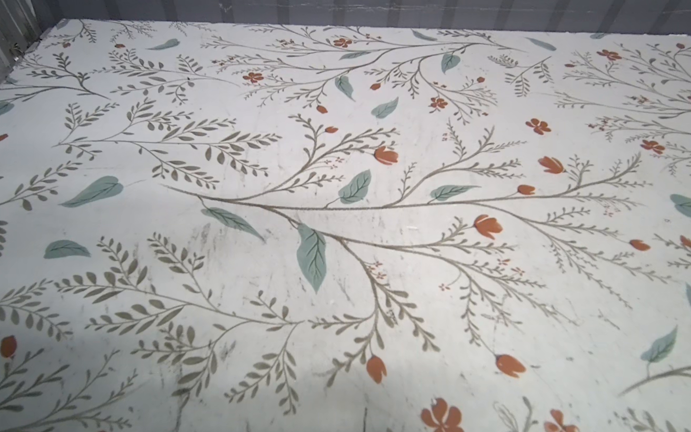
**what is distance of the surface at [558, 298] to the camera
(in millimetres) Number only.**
175

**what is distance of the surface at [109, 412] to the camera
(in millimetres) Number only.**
123

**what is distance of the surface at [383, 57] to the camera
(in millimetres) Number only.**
319

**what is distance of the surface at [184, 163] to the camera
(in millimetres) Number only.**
216

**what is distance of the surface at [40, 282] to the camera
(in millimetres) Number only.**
156

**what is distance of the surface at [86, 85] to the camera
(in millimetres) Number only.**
264

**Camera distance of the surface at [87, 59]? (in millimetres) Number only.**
286

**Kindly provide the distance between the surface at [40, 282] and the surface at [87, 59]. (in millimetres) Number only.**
207

